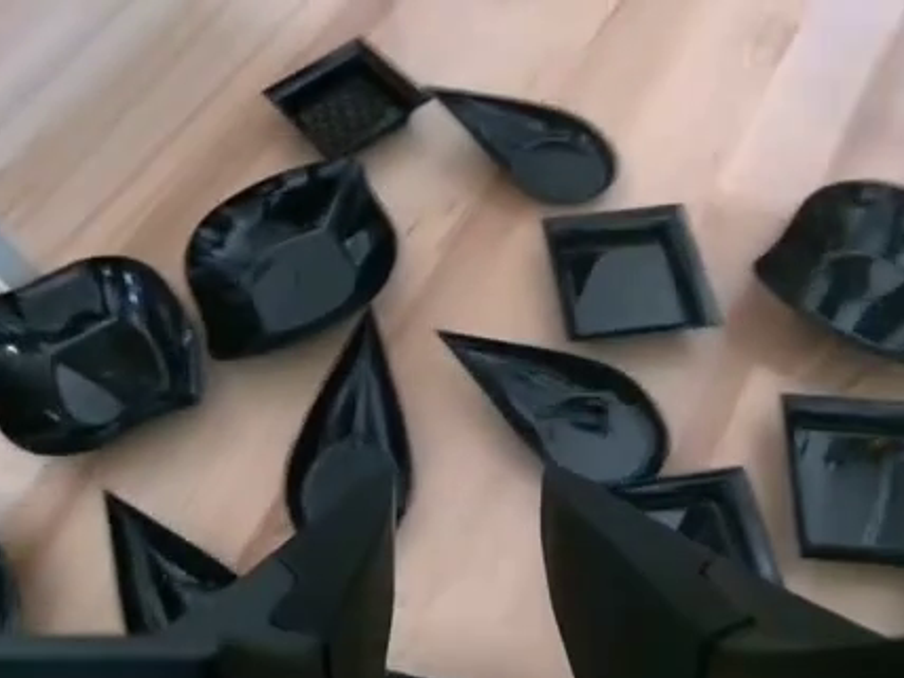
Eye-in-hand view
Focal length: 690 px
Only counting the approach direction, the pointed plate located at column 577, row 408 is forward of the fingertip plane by 15 cm.
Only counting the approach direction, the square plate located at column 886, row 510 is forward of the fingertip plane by 12 cm.
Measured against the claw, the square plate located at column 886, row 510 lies right.
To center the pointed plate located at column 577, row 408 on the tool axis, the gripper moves 5 cm to the right and 4 cm down.
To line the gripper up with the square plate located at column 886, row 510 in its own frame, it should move 16 cm to the right and 7 cm down.
